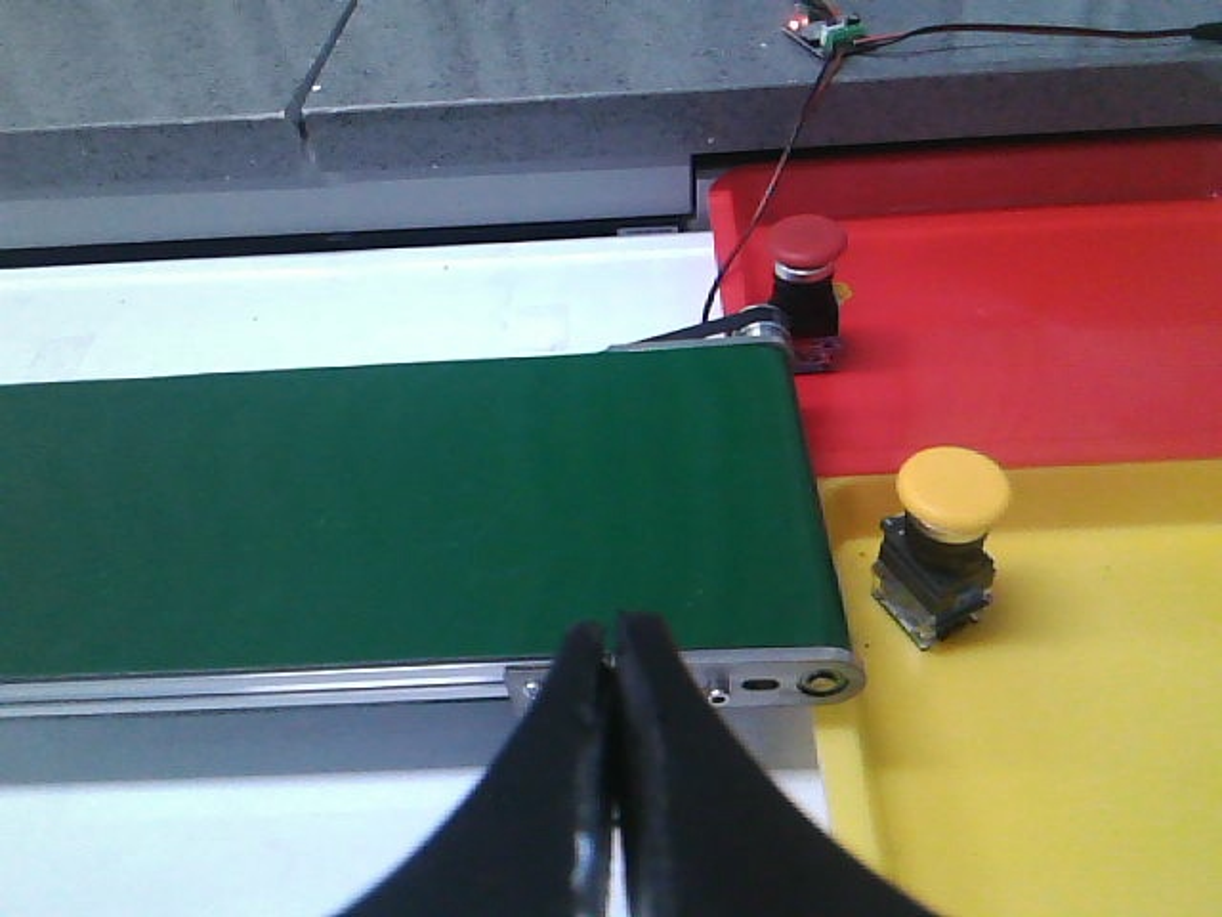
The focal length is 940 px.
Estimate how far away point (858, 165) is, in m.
0.554
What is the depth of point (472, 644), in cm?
30.8
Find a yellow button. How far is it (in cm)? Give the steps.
Position in the image: (948, 486)
Edge pixels: (918, 454), (990, 525)
Apparent span = √((990 - 918)² + (525 - 454)²) = 101 px
Actual span ≈ 3.5 cm
Depth = focal length · actual span / apparent span = 940 · 3.5 / 101 = 32.6 cm
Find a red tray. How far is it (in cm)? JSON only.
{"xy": [1033, 323], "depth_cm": 50.0}
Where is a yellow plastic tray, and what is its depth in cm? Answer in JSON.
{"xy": [1028, 765], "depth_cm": 33.2}
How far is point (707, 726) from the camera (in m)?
0.086
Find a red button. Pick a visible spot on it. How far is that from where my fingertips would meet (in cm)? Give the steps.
Where the fingertips would meet: pixel (628, 694), depth ≈ 11.7 cm
Red button: pixel (808, 239), depth ≈ 43.9 cm
Ahead = object depth - fingertip depth = 43.9 - 11.7 = 32.2 cm
Right of the fingertips ≈ 9.2 cm
Down from the fingertips ≈ -12.3 cm
Distance = √(ahead² + right² + down²) = √(32.2² + 9.2² + (-12.3)²) = 35.7 cm
